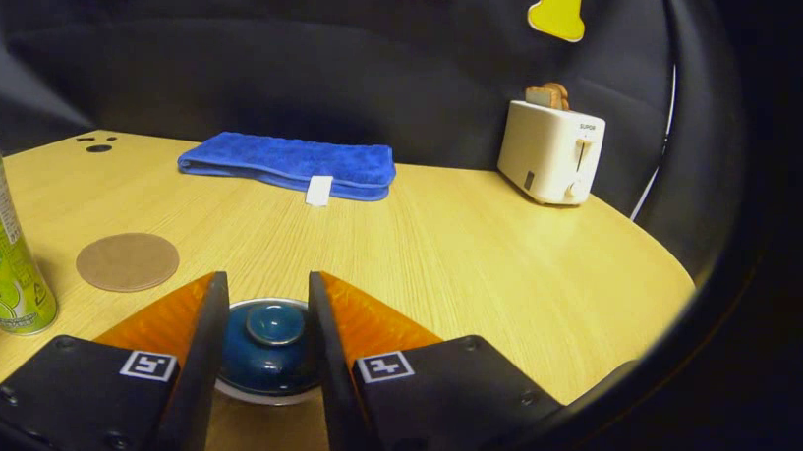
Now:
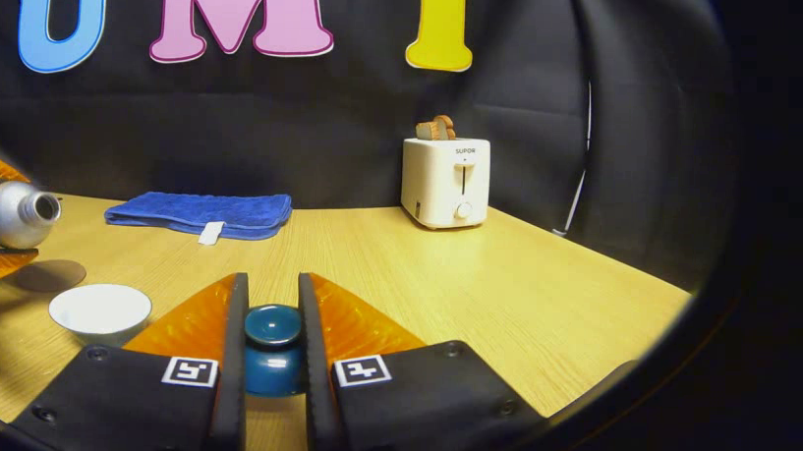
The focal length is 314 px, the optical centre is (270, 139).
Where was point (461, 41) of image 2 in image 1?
[577, 13]
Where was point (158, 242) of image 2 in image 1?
[255, 199]
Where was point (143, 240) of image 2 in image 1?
[234, 196]
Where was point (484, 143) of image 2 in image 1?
[600, 122]
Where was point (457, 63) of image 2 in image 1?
[572, 33]
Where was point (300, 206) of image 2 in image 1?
[399, 160]
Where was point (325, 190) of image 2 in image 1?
[428, 146]
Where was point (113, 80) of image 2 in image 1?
[193, 2]
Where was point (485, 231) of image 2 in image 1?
[582, 212]
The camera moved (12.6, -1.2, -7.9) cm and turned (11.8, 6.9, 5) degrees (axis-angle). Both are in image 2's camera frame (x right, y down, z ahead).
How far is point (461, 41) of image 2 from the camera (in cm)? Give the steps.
Match in image 1: (577, 13)
Lens distortion: too large to triangulate
Depth ≈ 53.9 cm
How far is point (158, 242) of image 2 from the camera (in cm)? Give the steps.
Match in image 1: (255, 199)
Lens distortion: too large to triangulate
Depth ≈ 47.0 cm
